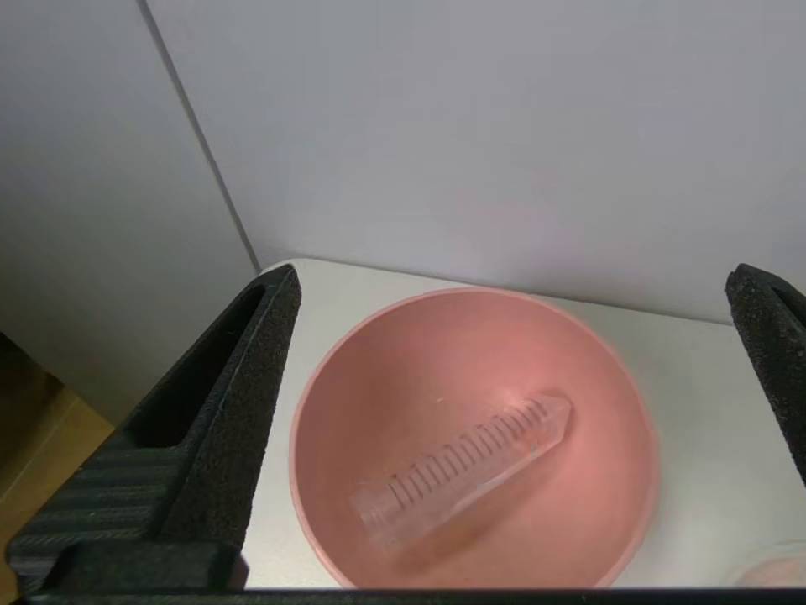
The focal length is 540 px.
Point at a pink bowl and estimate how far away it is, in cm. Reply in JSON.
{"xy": [463, 349], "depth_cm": 28.5}
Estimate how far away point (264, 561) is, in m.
0.267
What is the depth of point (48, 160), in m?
0.346
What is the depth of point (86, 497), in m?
0.065
